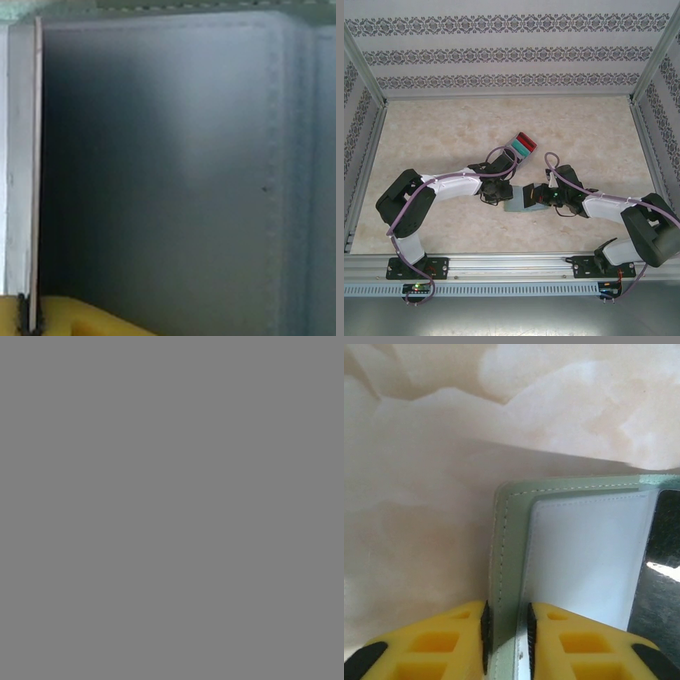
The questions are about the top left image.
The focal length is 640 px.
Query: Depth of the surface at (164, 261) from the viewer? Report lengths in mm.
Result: 94 mm
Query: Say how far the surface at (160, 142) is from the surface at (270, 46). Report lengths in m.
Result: 0.020 m
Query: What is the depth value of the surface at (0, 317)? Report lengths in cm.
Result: 8.3 cm
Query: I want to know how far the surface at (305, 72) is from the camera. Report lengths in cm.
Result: 8.6 cm
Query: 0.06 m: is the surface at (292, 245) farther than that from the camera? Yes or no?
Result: Yes
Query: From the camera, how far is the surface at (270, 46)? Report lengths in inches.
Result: 3.4 in
